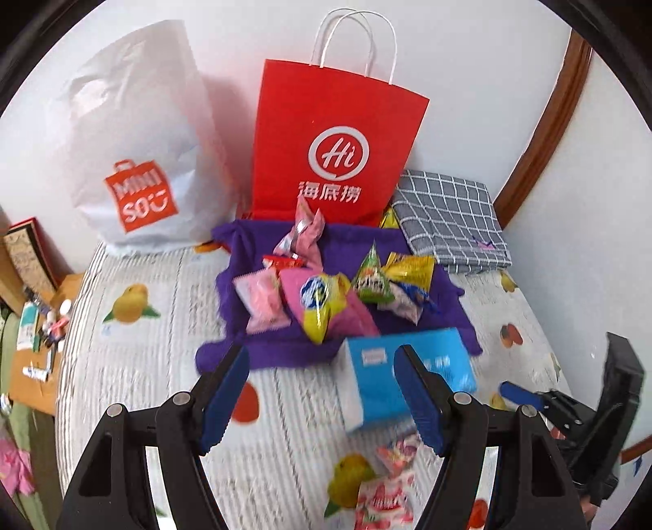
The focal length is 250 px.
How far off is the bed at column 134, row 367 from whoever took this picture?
around 21.6cm

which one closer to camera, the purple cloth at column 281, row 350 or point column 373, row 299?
the purple cloth at column 281, row 350

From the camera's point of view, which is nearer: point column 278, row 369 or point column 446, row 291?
point column 278, row 369

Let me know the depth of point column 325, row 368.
around 27.7cm

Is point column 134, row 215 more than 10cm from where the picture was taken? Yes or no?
yes

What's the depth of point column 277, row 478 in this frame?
around 18.8cm

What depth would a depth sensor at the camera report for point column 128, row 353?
around 22.4cm

